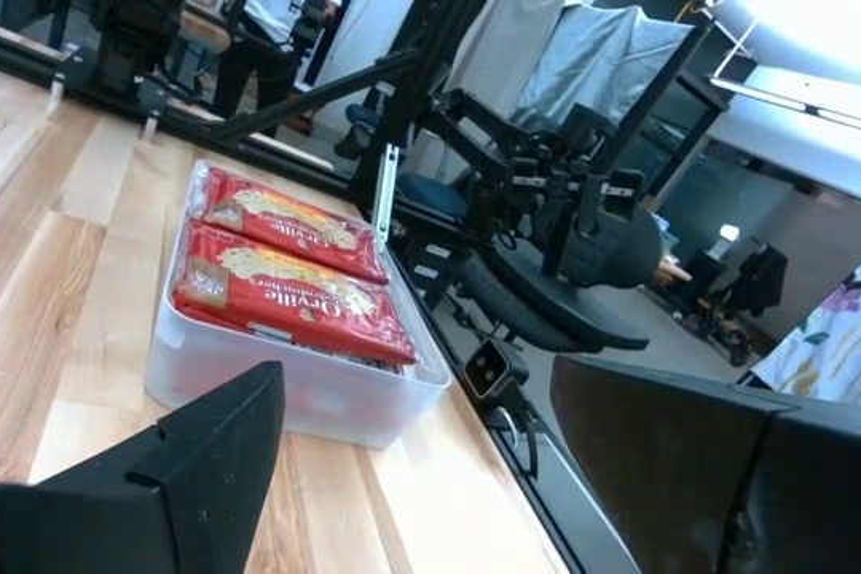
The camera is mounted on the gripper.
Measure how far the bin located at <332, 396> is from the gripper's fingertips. approx 21.5 cm
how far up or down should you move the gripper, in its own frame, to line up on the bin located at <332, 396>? 11.3 cm down
